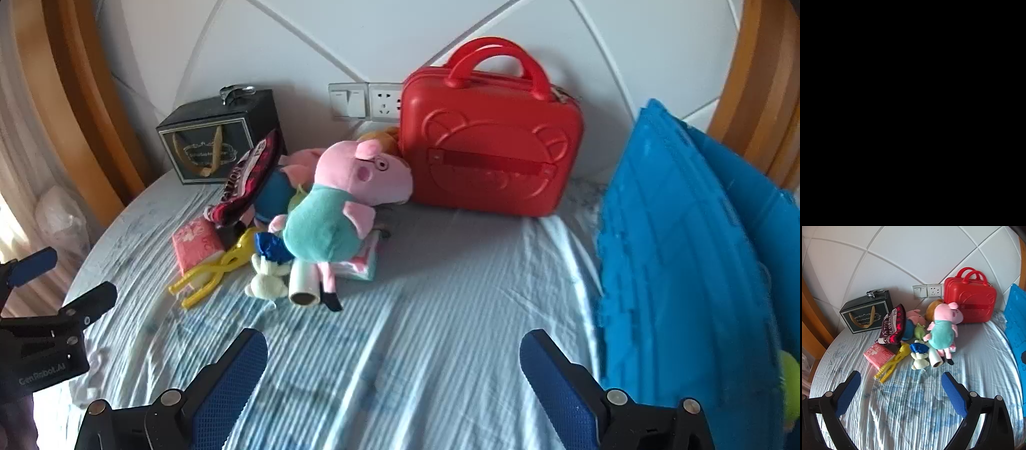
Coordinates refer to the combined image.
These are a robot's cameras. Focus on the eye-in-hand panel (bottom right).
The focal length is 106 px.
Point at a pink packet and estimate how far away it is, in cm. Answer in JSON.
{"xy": [878, 355], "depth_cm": 40.8}
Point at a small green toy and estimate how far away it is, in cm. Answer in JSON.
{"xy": [919, 332], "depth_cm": 43.8}
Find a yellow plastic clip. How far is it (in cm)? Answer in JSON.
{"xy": [891, 364], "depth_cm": 40.1}
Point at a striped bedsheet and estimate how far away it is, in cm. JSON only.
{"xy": [900, 398], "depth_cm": 33.1}
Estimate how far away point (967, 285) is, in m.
0.318
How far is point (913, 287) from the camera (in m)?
0.492
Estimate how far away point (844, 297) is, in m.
0.545
